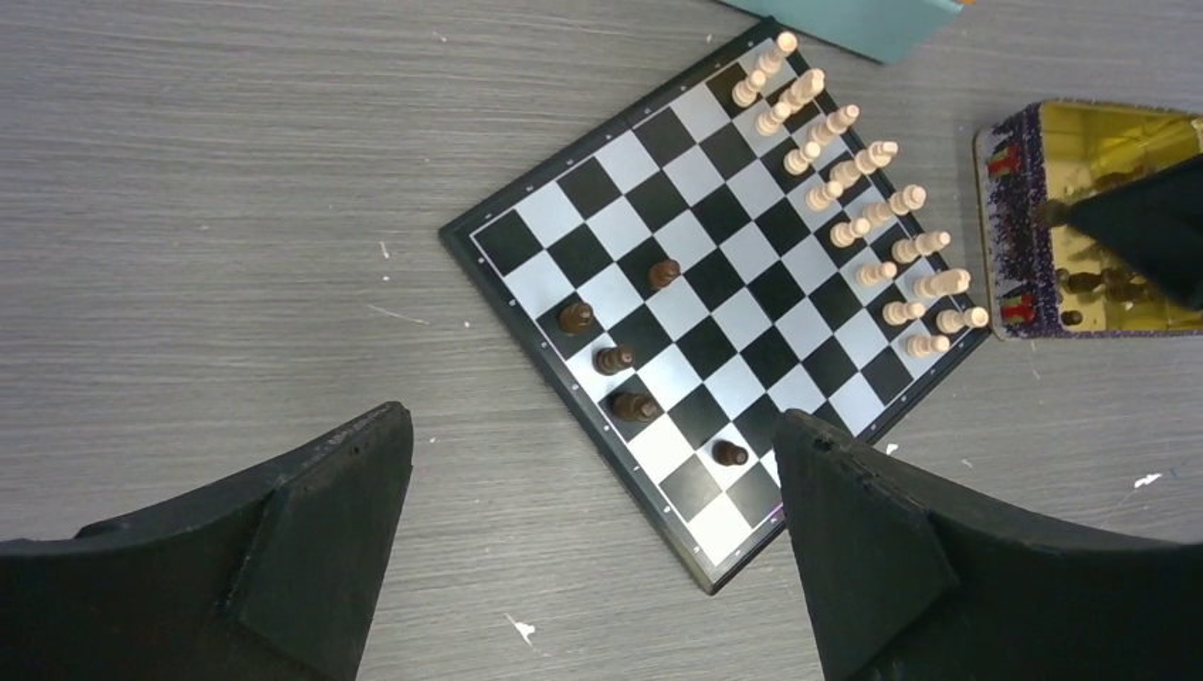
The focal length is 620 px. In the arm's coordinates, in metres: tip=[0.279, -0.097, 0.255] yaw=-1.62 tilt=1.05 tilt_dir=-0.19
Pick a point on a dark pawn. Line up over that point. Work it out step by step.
Dark pawn: pixel (616, 358)
Spot straight below the gripper: (507, 431)
Error right in the picture ≈ 0.054 m
Error up in the picture ≈ 0.040 m
Picture right, in the arm's axes = (cos(yaw), sin(yaw)) = (cos(-1.62), sin(-1.62)) = (-0.049, -0.999)
Picture up, in the arm's axes = (-sin(yaw), cos(yaw)) = (0.999, -0.049)
Move = error right × picture right + error up × picture up = 0.054 × (-0.049, -0.999) + 0.040 × (0.999, -0.049) = (0.037, -0.056) m
New position = tip + move = (0.279, -0.097) + (0.037, -0.056) = (0.316, -0.153) m
Distance to move = √(0.037² + (-0.056)²) = 0.067 m
Lined up before the move (within 0.02 m)? 0.067 ≥ 0.02, so no
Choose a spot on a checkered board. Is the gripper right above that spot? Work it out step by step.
Checkered board: pixel (762, 339)
Spot straight below the gripper: (507, 431)
Error right in the picture ≈ 0.163 m
Error up in the picture ≈ 0.059 m
Picture right, in the arm's axes = (cos(yaw), sin(yaw)) = (cos(-1.62), sin(-1.62)) = (-0.049, -0.999)
Picture up, in the arm's axes = (-sin(yaw), cos(yaw)) = (0.999, -0.049)
Move = error right × picture right + error up × picture up = 0.163 × (-0.049, -0.999) + 0.059 × (0.999, -0.049) = (0.051, -0.166) m
New position = tip + move = (0.279, -0.097) + (0.051, -0.166) = (0.330, -0.263) m
Distance to move = √(0.051² + (-0.166)²) = 0.174 m
Lined up (within 0.02 m)? 0.174 ≥ 0.02, so no
